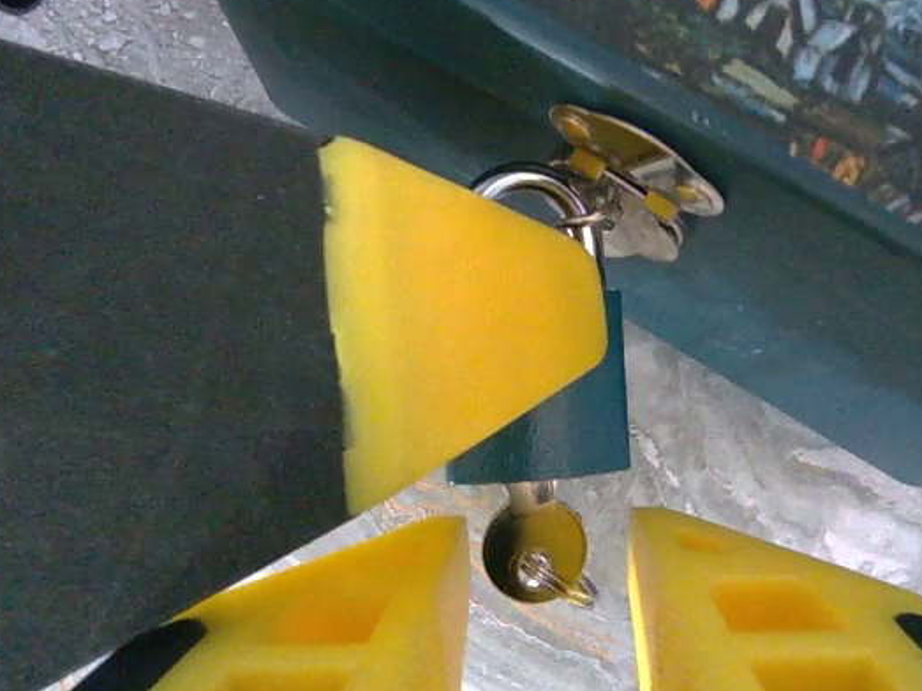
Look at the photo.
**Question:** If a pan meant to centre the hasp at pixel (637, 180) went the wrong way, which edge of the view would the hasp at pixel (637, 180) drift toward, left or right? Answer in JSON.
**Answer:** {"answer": "right"}

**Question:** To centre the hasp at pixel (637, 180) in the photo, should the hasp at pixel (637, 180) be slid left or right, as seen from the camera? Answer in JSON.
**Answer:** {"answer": "left"}

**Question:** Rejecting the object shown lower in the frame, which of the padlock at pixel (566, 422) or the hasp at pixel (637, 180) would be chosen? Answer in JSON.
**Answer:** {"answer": "the hasp"}

